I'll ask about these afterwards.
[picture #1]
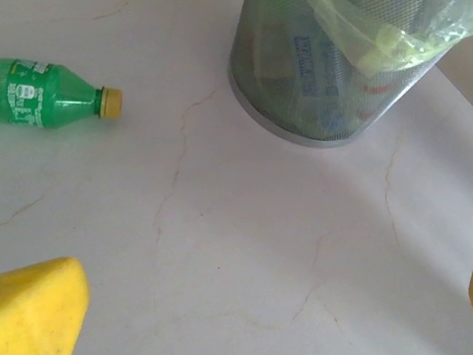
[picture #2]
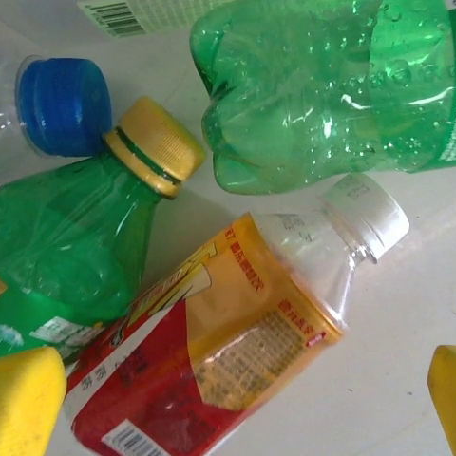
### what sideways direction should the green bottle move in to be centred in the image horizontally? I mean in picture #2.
right

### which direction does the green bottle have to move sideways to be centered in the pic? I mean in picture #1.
right

